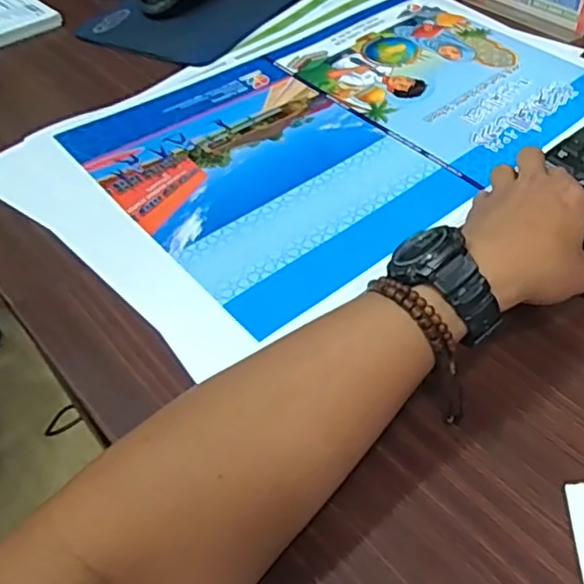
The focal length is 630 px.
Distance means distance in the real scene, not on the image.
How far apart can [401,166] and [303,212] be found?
3.70 inches

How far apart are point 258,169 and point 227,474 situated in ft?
0.979

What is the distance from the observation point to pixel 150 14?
73.7 cm

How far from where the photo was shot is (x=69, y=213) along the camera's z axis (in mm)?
502

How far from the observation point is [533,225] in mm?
340

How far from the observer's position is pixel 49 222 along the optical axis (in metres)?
0.504

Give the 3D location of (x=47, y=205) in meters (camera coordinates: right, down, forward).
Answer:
(-0.179, -0.069, 0.514)

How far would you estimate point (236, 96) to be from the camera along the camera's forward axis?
60.8cm

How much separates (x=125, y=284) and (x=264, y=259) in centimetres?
9.5

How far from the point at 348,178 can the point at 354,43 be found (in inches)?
9.03

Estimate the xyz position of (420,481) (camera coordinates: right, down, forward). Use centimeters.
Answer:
(7.0, 9.9, 33.9)

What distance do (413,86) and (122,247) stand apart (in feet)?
1.015

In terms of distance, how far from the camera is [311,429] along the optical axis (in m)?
0.297

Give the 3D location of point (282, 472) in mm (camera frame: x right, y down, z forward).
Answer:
(-1, 79, 296)

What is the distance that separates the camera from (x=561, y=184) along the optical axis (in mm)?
363

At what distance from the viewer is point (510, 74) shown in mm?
583

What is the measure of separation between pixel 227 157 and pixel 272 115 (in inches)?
2.79

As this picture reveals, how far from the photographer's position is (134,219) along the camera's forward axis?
19.79 inches
